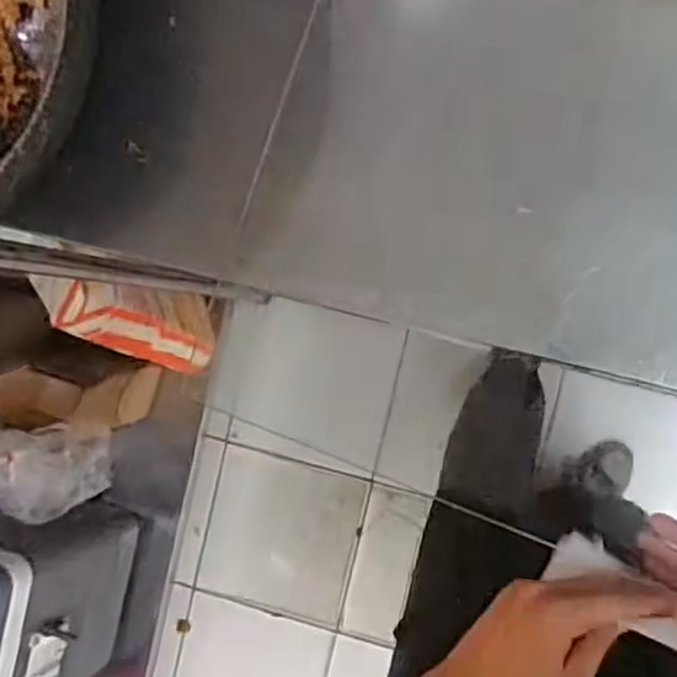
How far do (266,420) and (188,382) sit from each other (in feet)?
0.61

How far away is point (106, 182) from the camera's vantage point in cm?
64.2

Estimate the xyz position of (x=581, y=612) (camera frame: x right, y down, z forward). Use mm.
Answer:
(152, 172, 444)

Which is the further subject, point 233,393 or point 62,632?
point 233,393

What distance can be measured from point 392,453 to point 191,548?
439 millimetres

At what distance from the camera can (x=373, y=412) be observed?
56.58 inches

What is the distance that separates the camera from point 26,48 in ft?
1.93

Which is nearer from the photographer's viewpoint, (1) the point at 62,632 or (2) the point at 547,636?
(2) the point at 547,636

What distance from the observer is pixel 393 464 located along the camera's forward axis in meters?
1.44

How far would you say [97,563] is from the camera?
1.28 m

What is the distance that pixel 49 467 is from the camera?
1116 mm

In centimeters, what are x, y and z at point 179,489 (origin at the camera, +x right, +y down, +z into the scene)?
(-27.7, 27.5, 139.5)

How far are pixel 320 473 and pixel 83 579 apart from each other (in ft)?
1.44

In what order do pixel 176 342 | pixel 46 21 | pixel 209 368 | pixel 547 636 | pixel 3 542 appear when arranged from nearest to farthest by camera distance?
pixel 547 636 < pixel 46 21 < pixel 3 542 < pixel 176 342 < pixel 209 368

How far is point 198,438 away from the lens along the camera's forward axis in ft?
4.59

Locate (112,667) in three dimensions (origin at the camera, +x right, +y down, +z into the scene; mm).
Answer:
(-394, 593, 1399)

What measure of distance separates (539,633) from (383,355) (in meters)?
0.99

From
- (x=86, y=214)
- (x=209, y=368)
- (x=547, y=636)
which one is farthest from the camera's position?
(x=209, y=368)

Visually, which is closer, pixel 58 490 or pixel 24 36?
pixel 24 36

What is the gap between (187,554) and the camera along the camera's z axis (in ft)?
4.97

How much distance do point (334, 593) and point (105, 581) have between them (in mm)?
419

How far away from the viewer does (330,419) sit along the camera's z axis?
144.5 cm

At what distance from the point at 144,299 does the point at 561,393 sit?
0.74 metres
